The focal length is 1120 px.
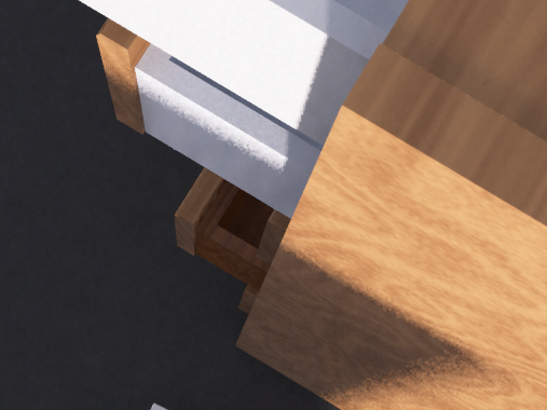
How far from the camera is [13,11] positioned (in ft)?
2.733

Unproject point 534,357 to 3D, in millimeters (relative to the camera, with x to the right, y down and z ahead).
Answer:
(74, 43, 317)

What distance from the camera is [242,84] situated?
324mm

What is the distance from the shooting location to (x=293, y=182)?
1.288 ft

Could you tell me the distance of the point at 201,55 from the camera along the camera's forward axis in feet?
1.050

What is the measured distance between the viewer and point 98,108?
2.699 feet

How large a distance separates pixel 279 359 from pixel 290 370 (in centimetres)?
2.8

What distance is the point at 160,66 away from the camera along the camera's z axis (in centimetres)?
37.1

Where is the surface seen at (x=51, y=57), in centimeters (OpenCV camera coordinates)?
(-16.3, -10.8, 82.8)

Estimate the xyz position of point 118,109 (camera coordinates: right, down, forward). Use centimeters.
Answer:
(-5.9, -3.7, 43.1)

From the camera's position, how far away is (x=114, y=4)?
32.2 cm

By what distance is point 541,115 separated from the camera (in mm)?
218

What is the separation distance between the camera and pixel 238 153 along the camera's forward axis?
398 mm
